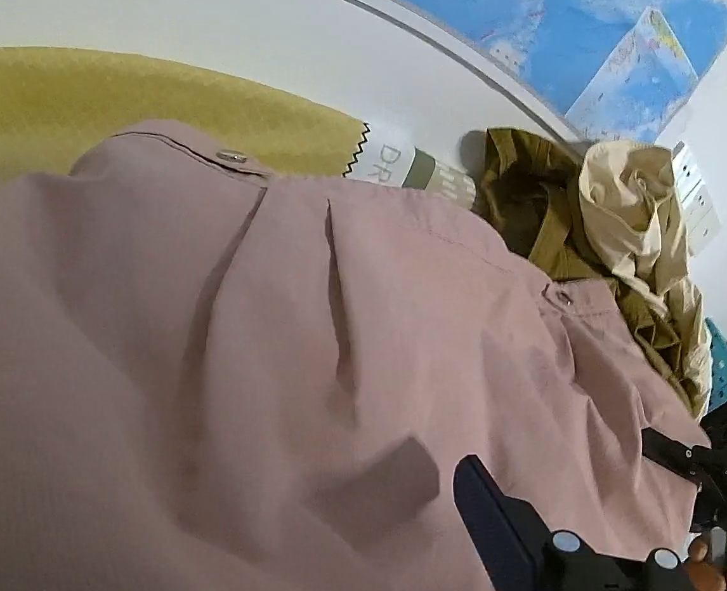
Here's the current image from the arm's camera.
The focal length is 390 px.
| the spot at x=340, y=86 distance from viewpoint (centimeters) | 29 |
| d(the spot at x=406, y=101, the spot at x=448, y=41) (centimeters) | 7 |
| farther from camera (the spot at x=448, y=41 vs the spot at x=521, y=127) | spot at x=521, y=127 |
